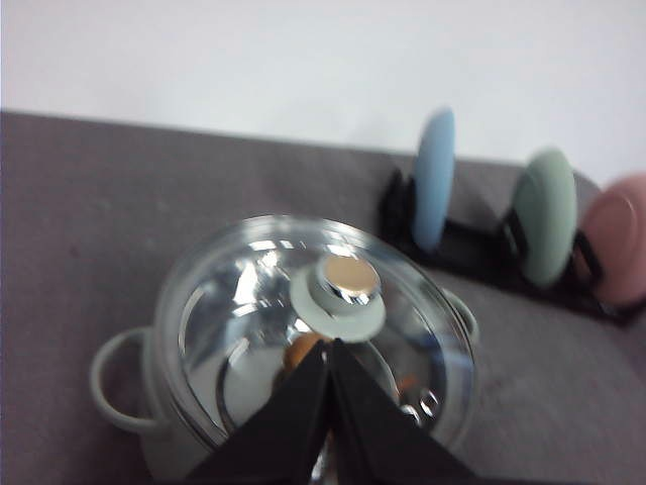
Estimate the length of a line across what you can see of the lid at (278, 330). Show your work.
Actual span: about 24.3 cm
Edges: (154, 330), (464, 330)
Apparent span = 464 - 154 = 310 px
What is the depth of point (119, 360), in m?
0.428
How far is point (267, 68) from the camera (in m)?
0.730
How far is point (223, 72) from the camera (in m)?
0.713
